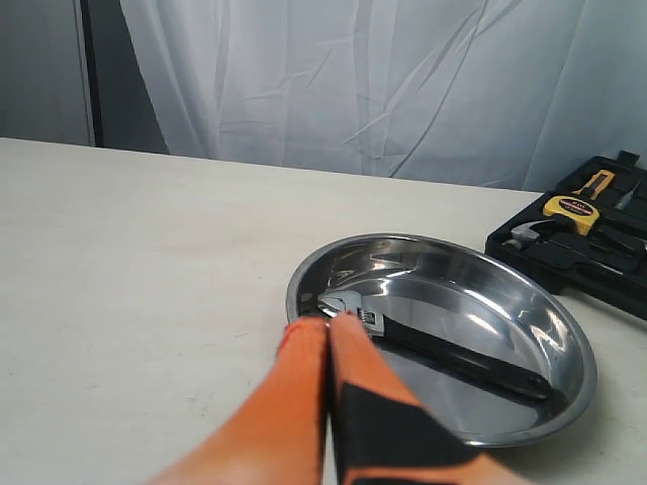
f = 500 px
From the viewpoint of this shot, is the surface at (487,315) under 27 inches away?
Yes.
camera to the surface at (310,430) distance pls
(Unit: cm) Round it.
The depth is 7 centimeters.
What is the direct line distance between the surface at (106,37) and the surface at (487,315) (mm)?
Estimated: 794 millimeters.
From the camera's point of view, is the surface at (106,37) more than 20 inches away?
Yes.
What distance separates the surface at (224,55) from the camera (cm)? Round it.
About 72 centimeters.
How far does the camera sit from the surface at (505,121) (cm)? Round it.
Somewhere near 81 centimeters.
